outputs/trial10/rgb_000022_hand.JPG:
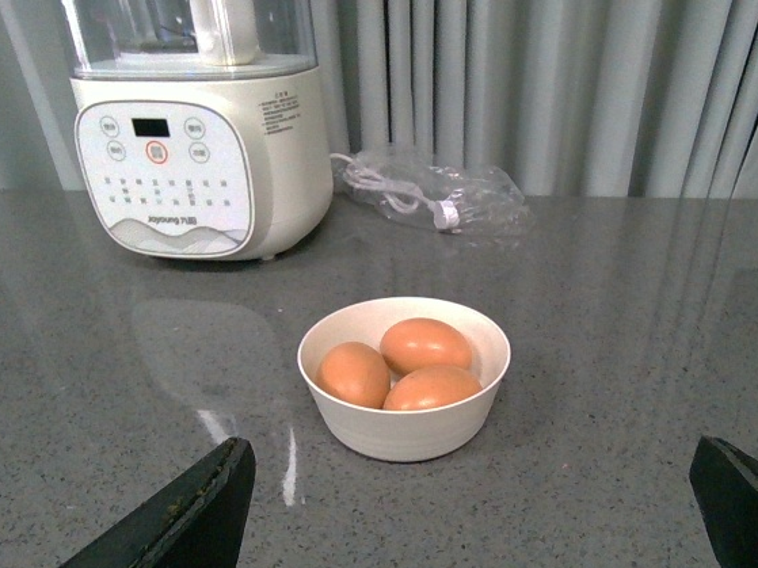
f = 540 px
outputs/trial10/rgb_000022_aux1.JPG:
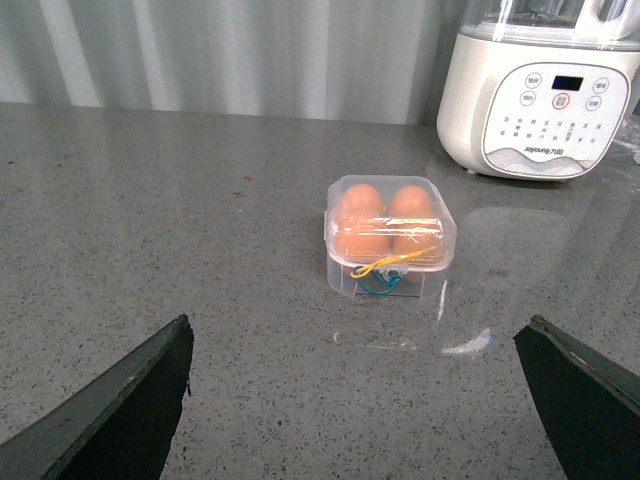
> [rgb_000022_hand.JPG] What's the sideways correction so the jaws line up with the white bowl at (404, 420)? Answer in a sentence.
It's 1.5 centimetres to the left.
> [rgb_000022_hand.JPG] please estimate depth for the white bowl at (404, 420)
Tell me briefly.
Around 26.1 centimetres.
